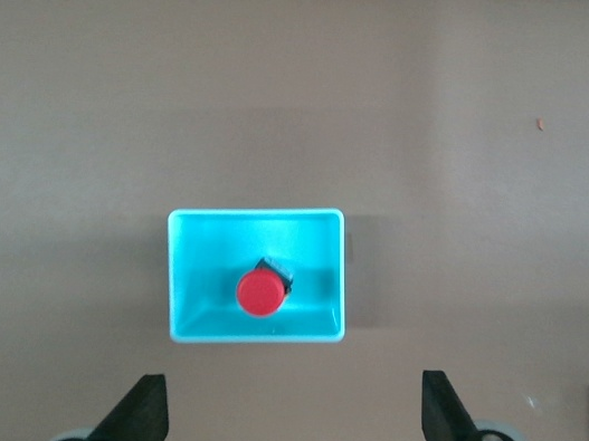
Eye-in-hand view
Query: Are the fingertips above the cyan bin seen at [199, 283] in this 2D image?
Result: Nope.
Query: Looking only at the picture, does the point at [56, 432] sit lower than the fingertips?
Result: Yep.
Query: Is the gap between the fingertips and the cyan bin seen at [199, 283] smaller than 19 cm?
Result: Nope.
